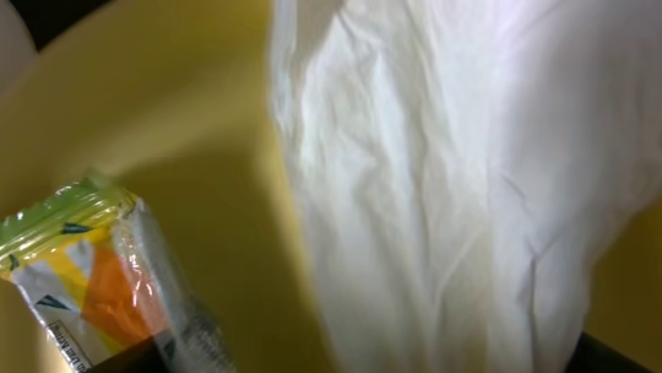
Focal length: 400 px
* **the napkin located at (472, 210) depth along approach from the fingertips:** 2.1cm.
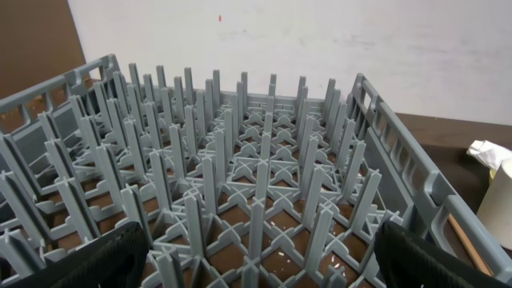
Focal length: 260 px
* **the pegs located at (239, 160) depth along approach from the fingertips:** 25.1cm.
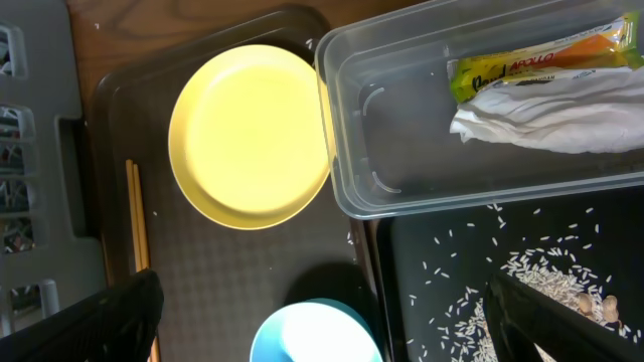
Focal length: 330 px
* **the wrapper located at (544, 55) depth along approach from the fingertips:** 20.5cm.
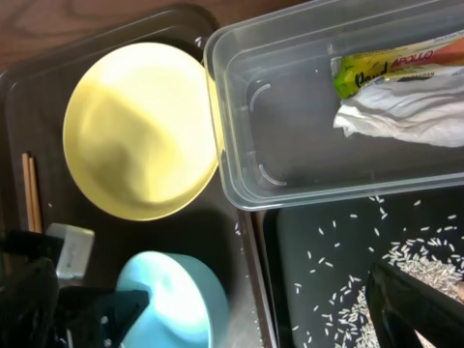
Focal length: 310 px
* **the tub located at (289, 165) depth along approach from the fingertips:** 20.6cm.
